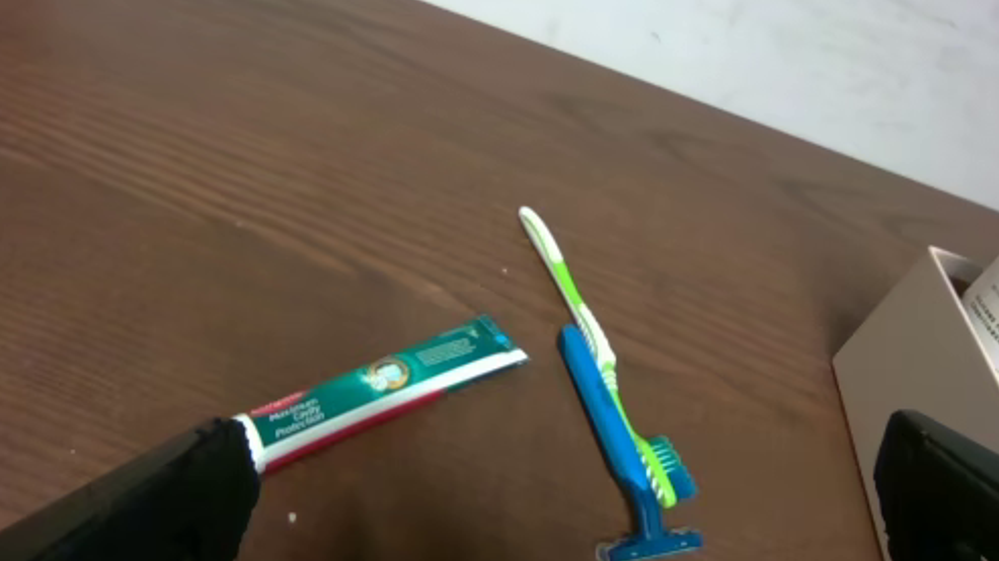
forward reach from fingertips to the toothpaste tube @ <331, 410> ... 11.3 cm
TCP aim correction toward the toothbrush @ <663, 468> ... right: 4.7 cm, down: 14.3 cm
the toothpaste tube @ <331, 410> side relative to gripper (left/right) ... left
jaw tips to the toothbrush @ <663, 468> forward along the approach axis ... 12.9 cm
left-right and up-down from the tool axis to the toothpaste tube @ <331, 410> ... left: 8.0 cm, down: 9.7 cm
